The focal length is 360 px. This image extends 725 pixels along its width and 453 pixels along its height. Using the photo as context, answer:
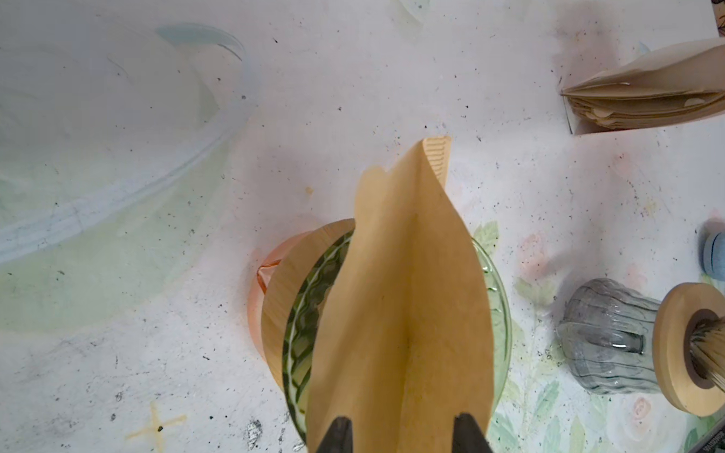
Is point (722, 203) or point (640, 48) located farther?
point (722, 203)

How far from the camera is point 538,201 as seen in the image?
1.184ft

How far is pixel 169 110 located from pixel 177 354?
0.156 metres

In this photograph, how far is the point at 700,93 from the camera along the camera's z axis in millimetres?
323

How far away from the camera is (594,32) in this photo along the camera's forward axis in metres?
0.409

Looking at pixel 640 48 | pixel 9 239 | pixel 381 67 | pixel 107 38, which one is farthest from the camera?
pixel 640 48

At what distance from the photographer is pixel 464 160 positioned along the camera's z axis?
33.8 centimetres

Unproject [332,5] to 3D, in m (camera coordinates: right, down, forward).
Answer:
(-0.023, -0.174, 0.313)

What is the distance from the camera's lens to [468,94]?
346 mm

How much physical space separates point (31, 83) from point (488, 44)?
1.180 feet

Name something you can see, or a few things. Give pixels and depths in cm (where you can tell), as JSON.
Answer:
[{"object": "green glass dripper", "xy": [303, 335]}, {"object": "holder", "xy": [656, 94], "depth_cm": 33.2}, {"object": "clear bowl", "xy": [67, 144]}, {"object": "grey glass vessel", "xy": [602, 340]}]

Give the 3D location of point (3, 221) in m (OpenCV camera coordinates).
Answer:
(-0.209, -0.002, 0.241)

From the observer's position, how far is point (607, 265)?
383 mm

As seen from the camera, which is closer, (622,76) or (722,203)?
(622,76)

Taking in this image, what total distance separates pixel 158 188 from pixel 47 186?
0.191 ft

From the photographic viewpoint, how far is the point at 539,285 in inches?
13.84

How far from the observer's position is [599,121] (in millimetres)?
357

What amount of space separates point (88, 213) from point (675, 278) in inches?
23.50
